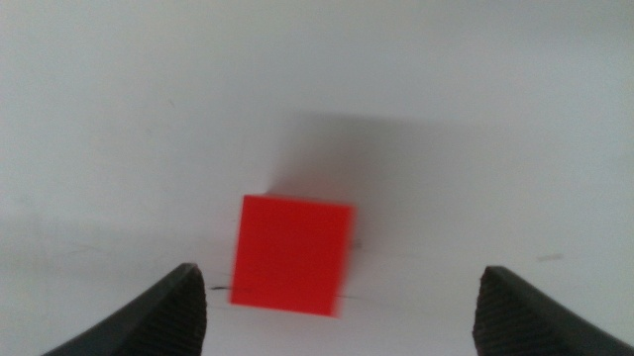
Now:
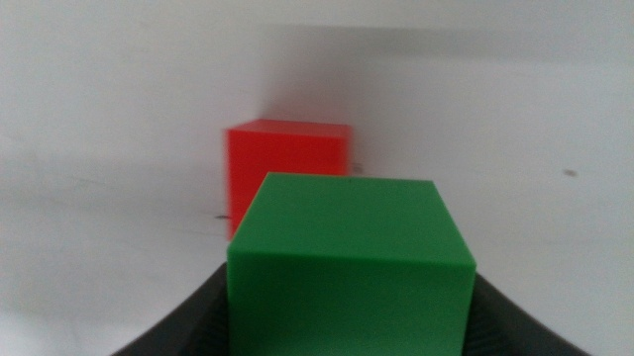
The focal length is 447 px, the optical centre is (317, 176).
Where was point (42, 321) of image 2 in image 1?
out of view
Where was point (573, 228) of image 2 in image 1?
hidden
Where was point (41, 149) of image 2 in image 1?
[46, 213]
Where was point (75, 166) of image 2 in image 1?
[78, 231]
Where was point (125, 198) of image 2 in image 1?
[122, 266]
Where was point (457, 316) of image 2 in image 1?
on the gripper
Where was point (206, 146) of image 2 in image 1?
[213, 218]
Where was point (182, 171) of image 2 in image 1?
[185, 241]
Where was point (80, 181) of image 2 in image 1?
[80, 247]
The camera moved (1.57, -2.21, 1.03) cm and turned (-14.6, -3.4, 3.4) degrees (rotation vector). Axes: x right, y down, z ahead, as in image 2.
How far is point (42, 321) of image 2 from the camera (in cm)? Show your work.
In image 1: out of view, so can't triangulate
Depth ≈ 28.8 cm
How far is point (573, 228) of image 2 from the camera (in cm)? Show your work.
In image 1: hidden, so can't triangulate
Depth ≈ 22.7 cm
